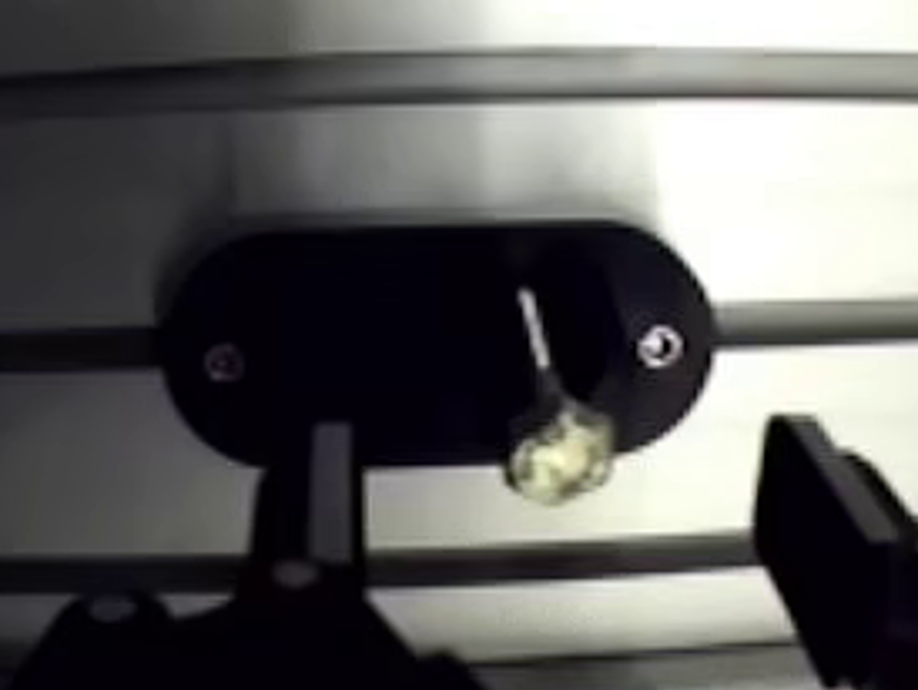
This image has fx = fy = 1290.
Could a parallel gripper set to 0.023 m close around the black oval holder?

No

How long is the black oval holder please?

~0.103 m

Give me the range from the camera to the black oval holder.

~0.231 m

How much distance separates the camera from the small silver bolt at 658,346?

~0.233 m

